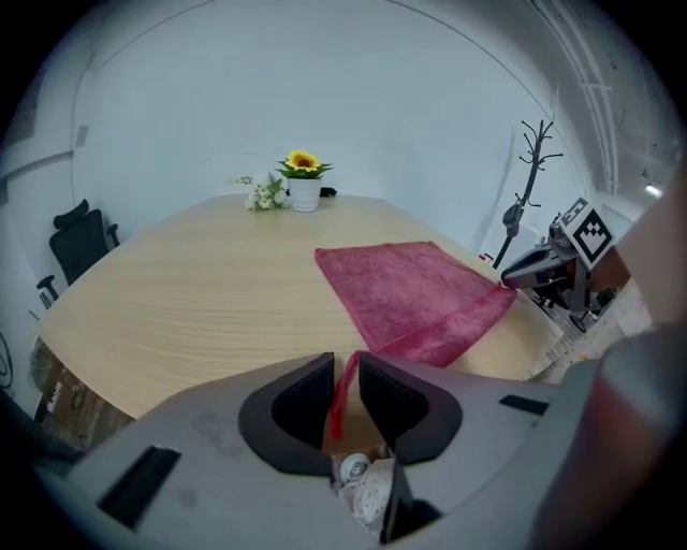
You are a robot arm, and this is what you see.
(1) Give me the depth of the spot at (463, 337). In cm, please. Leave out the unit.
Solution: 14.0
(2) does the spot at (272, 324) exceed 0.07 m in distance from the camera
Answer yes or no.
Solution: yes
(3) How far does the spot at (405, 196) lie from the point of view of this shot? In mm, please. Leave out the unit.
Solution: 959
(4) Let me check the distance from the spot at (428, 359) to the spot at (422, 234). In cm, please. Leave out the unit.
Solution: 36.1
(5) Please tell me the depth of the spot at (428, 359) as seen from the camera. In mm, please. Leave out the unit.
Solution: 131
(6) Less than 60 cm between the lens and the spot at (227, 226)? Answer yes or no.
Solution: yes
